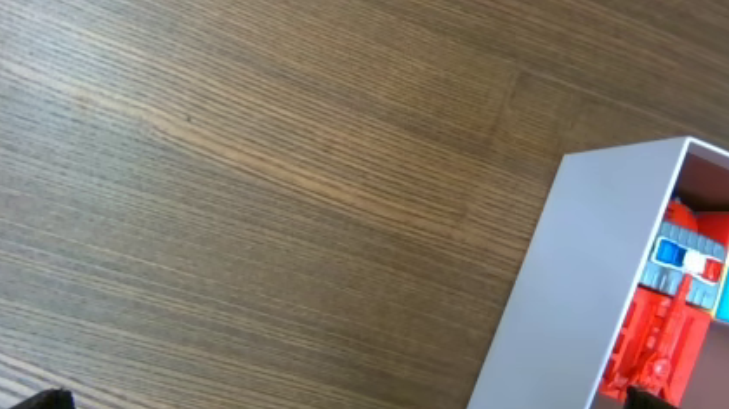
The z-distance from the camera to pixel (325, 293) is 10.9 inches.
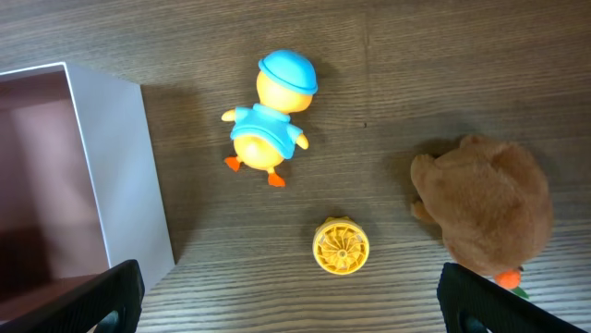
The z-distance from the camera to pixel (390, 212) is 11.5 inches.
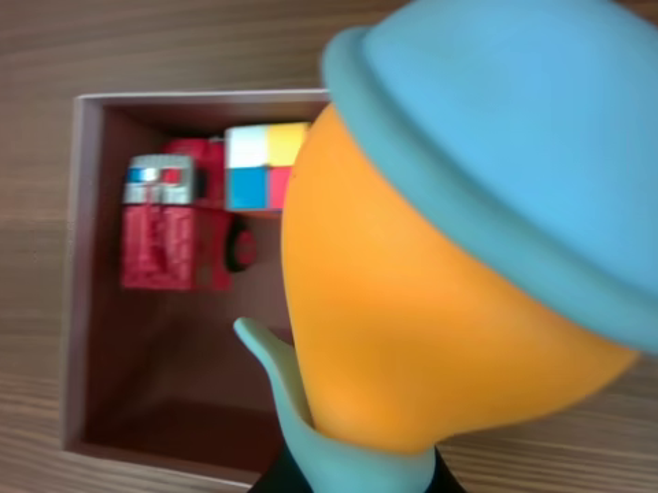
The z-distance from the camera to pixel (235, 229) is 11.3 inches.
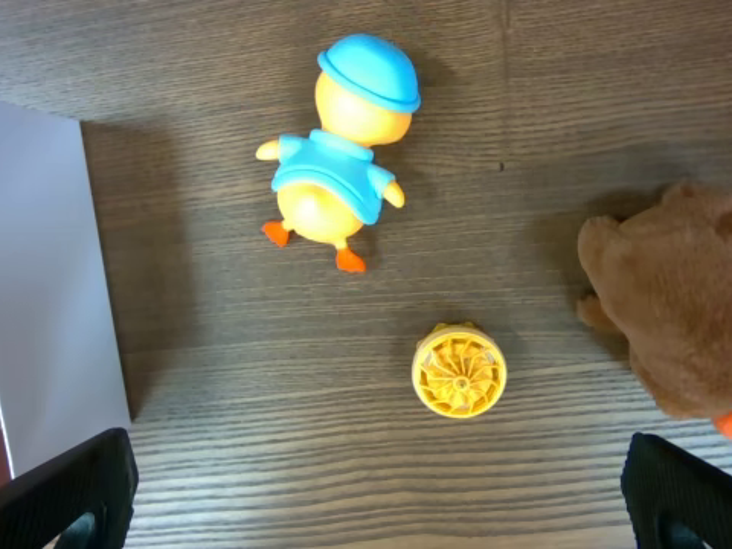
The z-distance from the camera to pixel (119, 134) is 11.5 inches.
